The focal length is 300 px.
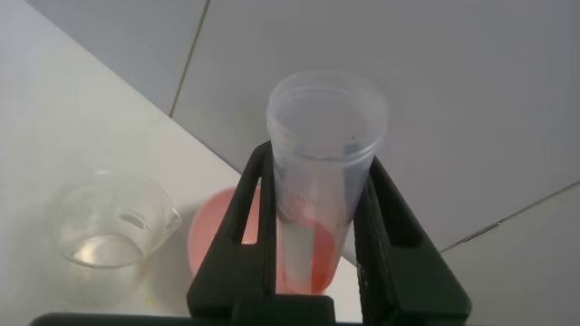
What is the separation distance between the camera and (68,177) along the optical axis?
315 millimetres

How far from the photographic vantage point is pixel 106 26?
396mm

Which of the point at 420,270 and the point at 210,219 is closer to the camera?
the point at 420,270

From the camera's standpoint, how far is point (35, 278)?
0.25 m

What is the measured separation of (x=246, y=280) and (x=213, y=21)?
0.33m

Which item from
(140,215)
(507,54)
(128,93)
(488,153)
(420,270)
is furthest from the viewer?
(128,93)

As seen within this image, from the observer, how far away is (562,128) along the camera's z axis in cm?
25.7

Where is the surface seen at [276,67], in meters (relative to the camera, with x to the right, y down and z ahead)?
(-0.012, -0.111, 0.329)

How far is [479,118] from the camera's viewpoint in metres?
0.28

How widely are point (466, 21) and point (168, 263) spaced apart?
36.3 cm

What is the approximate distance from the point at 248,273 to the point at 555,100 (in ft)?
1.01

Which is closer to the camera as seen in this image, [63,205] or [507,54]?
[507,54]

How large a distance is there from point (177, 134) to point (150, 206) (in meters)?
0.13

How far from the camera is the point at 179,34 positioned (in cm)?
35.8

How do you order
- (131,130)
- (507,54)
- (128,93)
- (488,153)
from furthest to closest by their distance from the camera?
(128,93), (131,130), (488,153), (507,54)

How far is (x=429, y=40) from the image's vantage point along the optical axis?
0.857 ft

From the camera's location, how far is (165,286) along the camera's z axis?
0.30m

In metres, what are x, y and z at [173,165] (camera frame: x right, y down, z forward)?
(-0.152, -0.001, 0.391)

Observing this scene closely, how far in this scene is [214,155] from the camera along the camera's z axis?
0.43 meters

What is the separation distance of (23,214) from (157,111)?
209mm

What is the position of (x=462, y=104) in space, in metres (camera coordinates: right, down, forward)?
(0.166, -0.059, 0.277)

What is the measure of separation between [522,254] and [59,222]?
495 millimetres

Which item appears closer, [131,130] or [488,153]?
[488,153]
